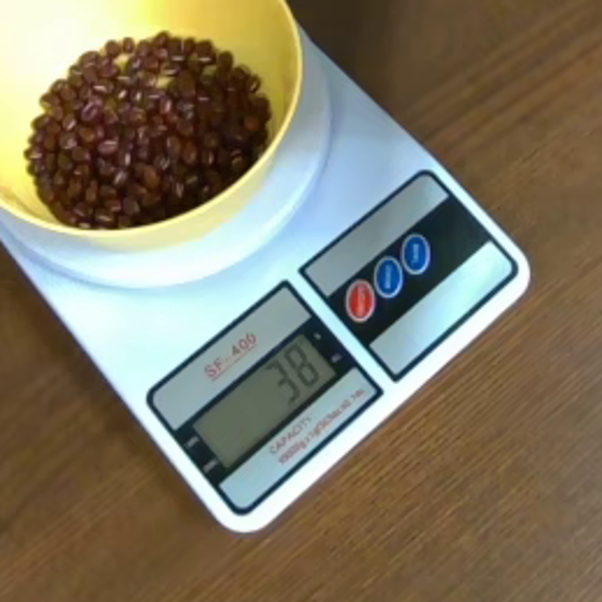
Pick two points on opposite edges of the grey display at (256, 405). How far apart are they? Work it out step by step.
Real span ≈ 5.2 cm
Edge pixels: (209, 447), (317, 351)
Span in pixels = sqrt((317 - 209)^2 + (447 - 351)^2) = 144 px
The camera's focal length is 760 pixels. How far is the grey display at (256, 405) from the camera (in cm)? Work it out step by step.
Depth = focal length * real span / span in pixels = 760 * 5.2 / 144 = 27.4 cm
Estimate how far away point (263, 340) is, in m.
0.281
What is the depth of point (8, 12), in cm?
27.0
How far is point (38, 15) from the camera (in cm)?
27.9
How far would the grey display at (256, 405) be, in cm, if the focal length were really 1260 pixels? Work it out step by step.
Depth = focal length * real span / span in pixels = 1260 * 5.2 / 144 = 45.5 cm
